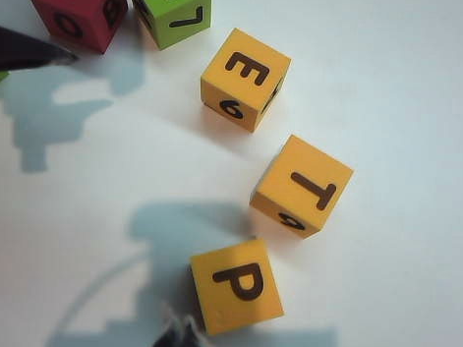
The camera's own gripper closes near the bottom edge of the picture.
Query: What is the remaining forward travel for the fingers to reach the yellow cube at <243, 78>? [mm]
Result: 249 mm
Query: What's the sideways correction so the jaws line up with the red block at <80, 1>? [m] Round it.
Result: Left: 0.10 m
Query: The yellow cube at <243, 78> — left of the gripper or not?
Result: No
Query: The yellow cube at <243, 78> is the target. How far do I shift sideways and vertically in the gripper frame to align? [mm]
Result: Right: 19 mm; down: 39 mm
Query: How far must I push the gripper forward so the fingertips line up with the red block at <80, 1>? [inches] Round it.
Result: 11 in
